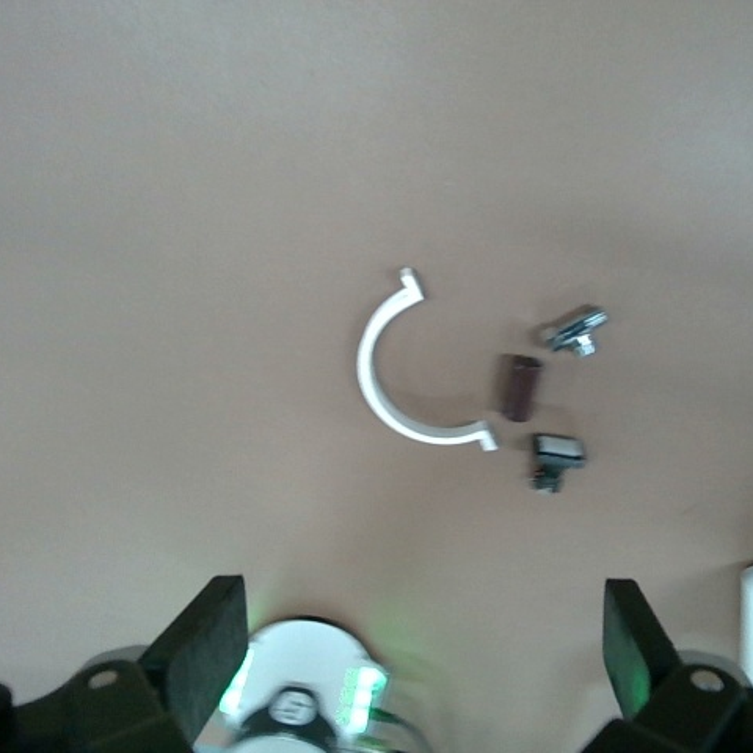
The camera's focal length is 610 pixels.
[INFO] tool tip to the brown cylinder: 431 mm
